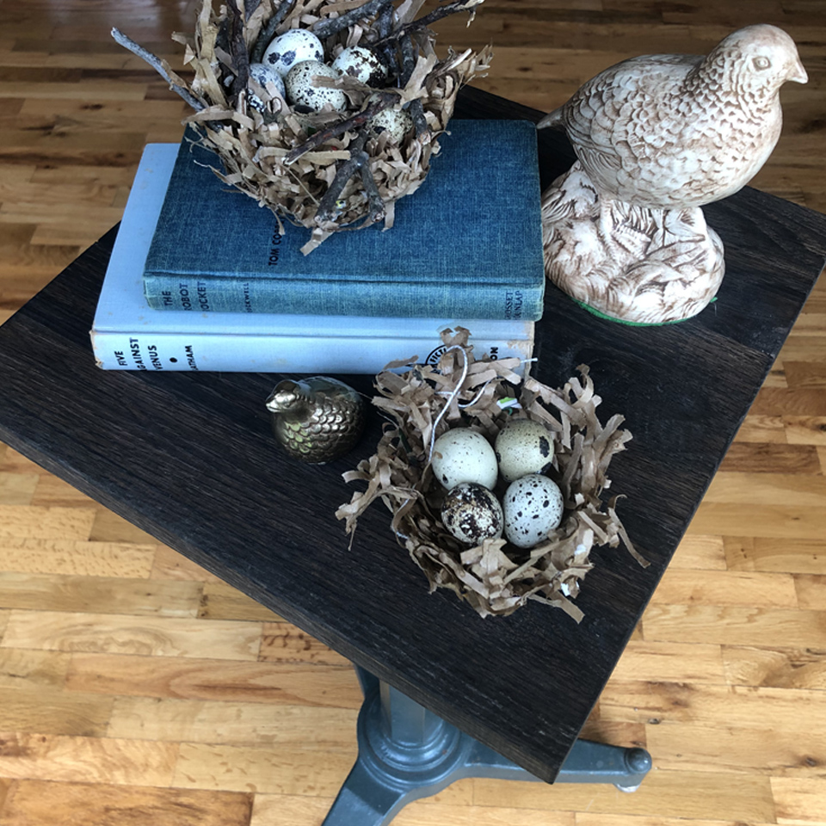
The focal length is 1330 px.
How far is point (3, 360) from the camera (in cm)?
64.9
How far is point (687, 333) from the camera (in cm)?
66.8
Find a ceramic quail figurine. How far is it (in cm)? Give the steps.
Location: (662, 172)
Edges: (582, 301), (757, 25)
Apparent size = √((757 - 582)² + (301 - 25)²) = 327 px
Physical size ≈ 15.0 cm
Depth = focal length · physical size / apparent size = 1330 · 15.0 / 327 = 61.0 cm
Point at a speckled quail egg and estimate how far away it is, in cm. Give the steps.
Location: (531, 509)
Edges: (518, 547), (543, 476)
Apparent size = √((543 - 518)² + (547 - 476)²) = 75 px
Physical size ≈ 3.2 cm
Depth = focal length · physical size / apparent size = 1330 · 3.2 / 75 = 56.7 cm
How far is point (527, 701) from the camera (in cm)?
54.8
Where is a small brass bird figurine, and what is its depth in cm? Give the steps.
Location: (316, 418)
Edges: (267, 404), (363, 429)
Apparent size = √((363 - 267)² + (429 - 404)²) = 99 px
Physical size ≈ 4.5 cm
Depth = focal length · physical size / apparent size = 1330 · 4.5 / 99 = 60.5 cm
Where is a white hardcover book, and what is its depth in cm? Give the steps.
Location: (253, 333)
Edges: (105, 285), (528, 357)
Apparent size = √((528 - 105)² + (357 - 285)²) = 429 px
Physical size ≈ 20.6 cm
Depth = focal length · physical size / apparent size = 1330 · 20.6 / 429 = 63.9 cm
